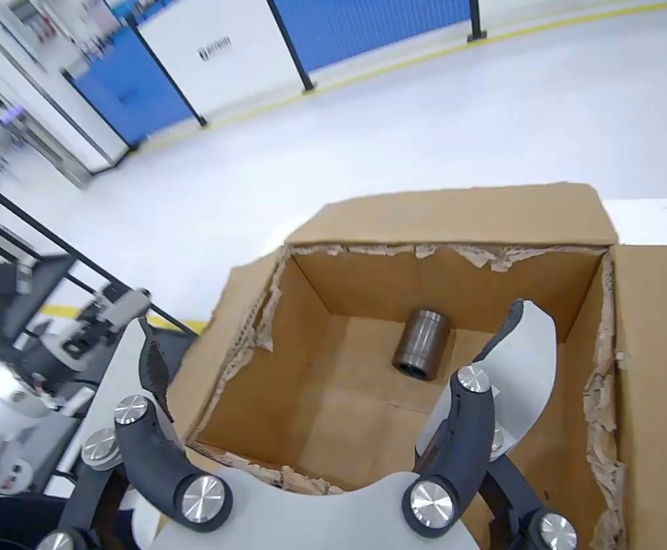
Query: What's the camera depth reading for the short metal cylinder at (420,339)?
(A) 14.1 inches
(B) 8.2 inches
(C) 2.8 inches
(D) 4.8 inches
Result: (A) 14.1 inches
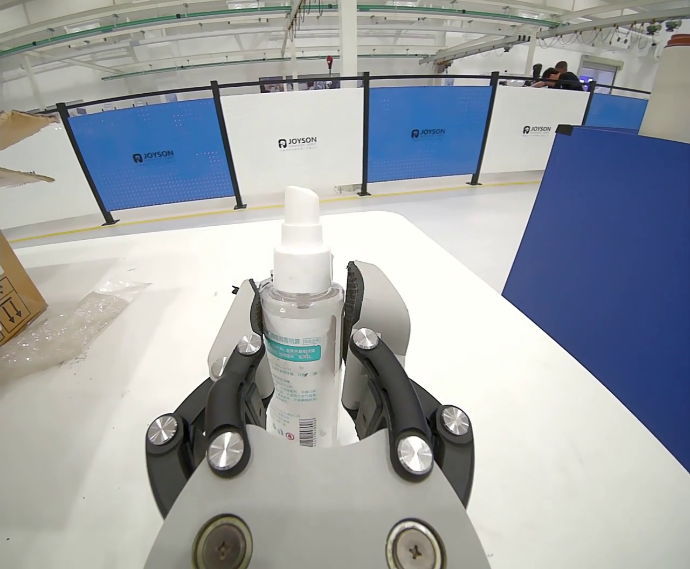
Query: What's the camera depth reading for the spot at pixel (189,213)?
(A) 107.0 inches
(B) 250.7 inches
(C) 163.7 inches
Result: (A) 107.0 inches
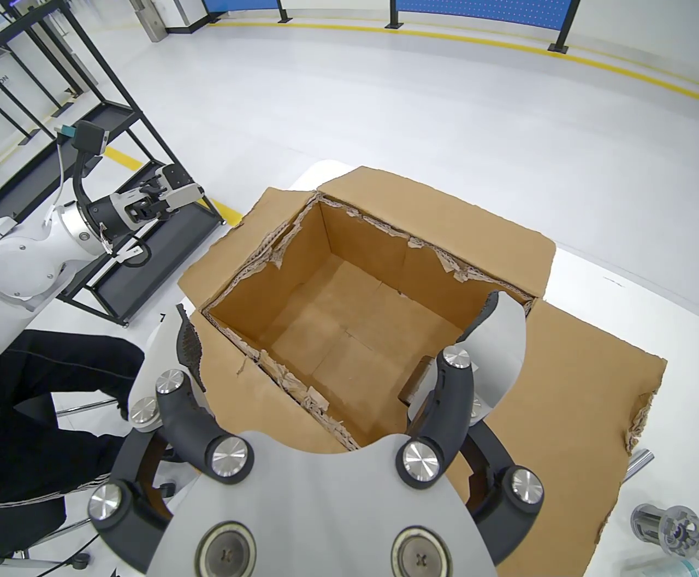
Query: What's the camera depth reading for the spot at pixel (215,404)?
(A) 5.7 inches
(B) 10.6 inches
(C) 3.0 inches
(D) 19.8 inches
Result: (B) 10.6 inches
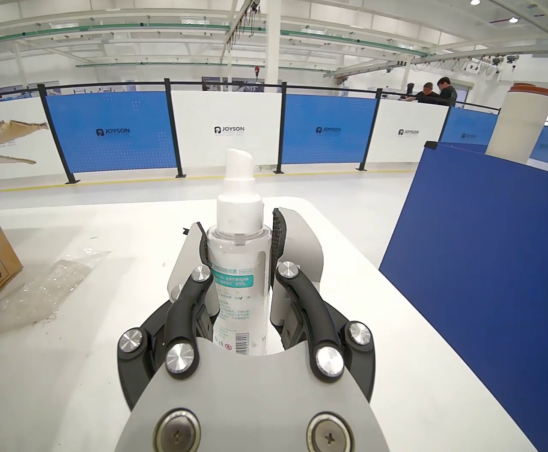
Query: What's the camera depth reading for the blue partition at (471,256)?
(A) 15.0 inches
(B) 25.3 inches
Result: (A) 15.0 inches
